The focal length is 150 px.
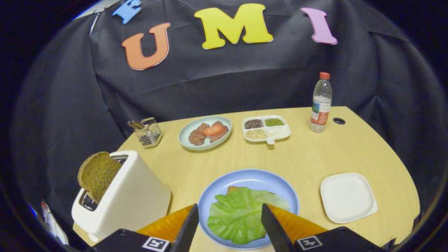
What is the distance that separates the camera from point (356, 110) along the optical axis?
0.661 metres

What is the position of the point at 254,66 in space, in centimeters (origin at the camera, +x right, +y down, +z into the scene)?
(14.2, -34.3, 67.3)

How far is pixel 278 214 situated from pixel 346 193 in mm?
258

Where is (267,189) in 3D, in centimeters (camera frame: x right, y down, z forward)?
(9.2, 15.3, 28.0)

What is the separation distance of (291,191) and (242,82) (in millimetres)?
625

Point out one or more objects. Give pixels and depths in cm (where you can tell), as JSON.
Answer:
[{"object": "wooden table", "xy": [303, 157], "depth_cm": 35.5}, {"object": "plastic bottle", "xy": [321, 103], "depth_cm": 38.4}, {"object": "wire holder", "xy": [148, 132]}, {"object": "brown bread slice", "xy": [97, 173]}, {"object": "white square tray", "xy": [347, 197], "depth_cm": 19.6}, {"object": "white toaster", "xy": [129, 198], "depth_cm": 17.1}]

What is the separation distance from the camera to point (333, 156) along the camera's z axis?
12.98 inches

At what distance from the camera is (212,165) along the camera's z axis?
1.301 ft

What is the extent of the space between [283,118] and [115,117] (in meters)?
1.031

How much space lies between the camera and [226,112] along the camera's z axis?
0.807m

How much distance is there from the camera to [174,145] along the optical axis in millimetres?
527

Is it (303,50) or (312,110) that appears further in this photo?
(303,50)

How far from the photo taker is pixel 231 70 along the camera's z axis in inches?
27.33

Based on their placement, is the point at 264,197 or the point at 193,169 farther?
the point at 193,169

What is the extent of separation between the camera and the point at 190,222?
9.8 centimetres

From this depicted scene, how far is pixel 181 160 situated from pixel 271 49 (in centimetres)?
69.0

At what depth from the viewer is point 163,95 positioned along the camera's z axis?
76.8cm

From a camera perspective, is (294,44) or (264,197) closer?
(264,197)
